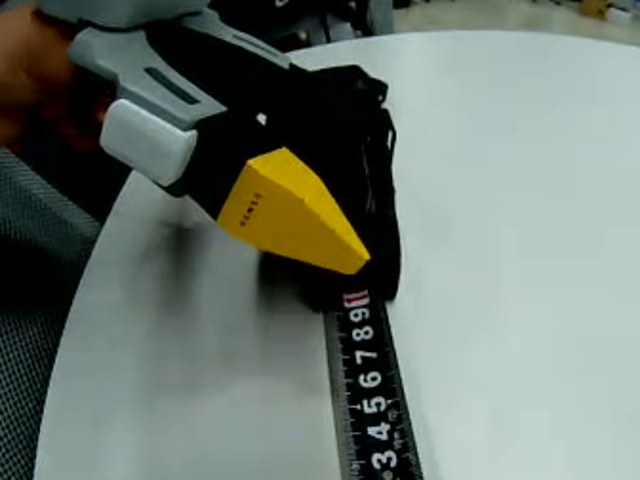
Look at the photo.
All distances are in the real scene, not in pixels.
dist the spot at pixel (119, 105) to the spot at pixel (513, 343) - 16.8 centimeters
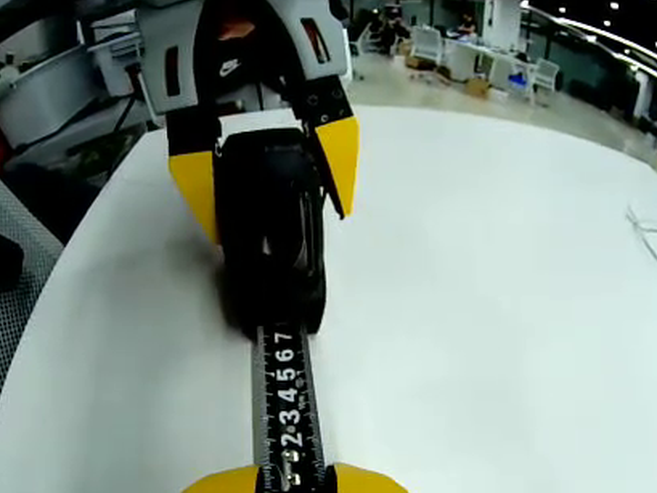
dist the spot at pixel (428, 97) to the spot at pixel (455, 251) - 346.1 centimeters
